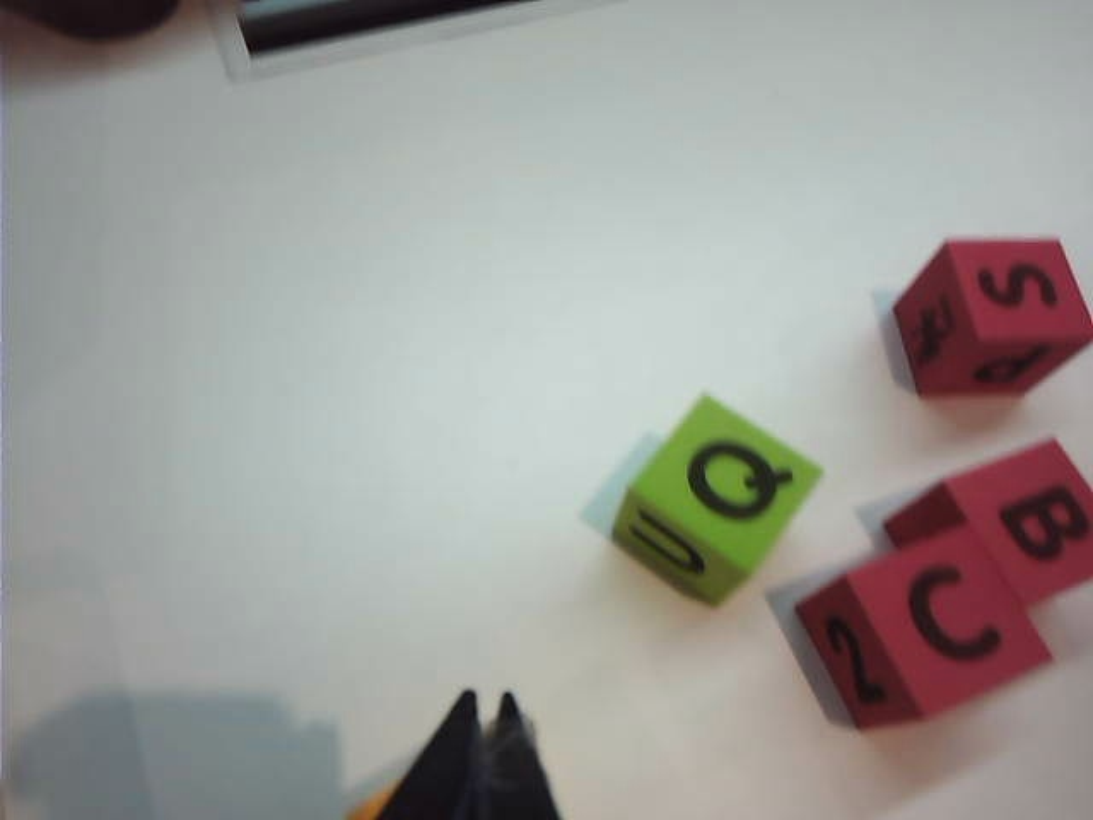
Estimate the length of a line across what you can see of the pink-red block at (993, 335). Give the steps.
Physical span ≈ 6.7 cm
Endpoints: (992, 242), (995, 394)
Apparent span = √((995 − 992)² + (394 − 242)²) = 152 px
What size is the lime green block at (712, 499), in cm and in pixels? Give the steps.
Physical span ≈ 6.9 cm
Endpoints: (662, 573), (760, 429)
Apparent span = √((760 − 662)² + (573 − 429)²) = 174 px
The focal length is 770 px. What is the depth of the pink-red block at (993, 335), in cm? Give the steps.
Distance from the camera = focal length × physical span / apparent span = 770 × 6.7 / 152 = 33.9 cm
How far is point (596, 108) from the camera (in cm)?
41.7
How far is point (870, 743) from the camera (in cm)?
28.2
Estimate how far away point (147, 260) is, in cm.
35.5
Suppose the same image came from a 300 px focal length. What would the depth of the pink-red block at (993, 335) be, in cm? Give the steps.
Distance from the camera = focal length × physical span / apparent span = 300 × 6.7 / 152 = 13.2 cm
